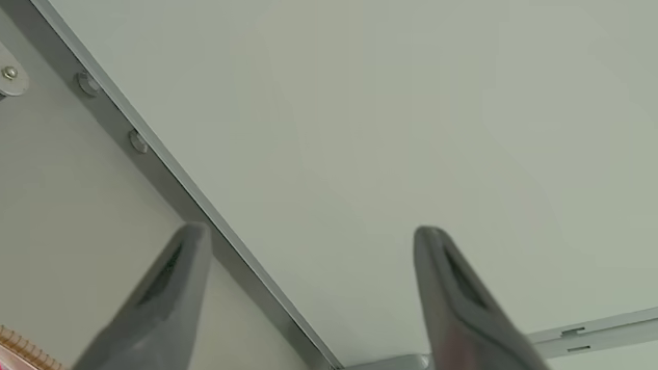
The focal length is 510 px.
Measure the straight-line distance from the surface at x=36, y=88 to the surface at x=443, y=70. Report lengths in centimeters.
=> The distance is about 49.4cm.
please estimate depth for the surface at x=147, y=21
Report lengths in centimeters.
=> Its depth is about 57.8cm.
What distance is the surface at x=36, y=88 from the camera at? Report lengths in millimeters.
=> 619mm, roughly.
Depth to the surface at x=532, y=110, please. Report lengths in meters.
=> The camera is 0.592m from the surface at x=532, y=110.
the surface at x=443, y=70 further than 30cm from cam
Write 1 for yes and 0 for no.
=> 1
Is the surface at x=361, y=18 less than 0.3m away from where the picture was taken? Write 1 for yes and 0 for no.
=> 0
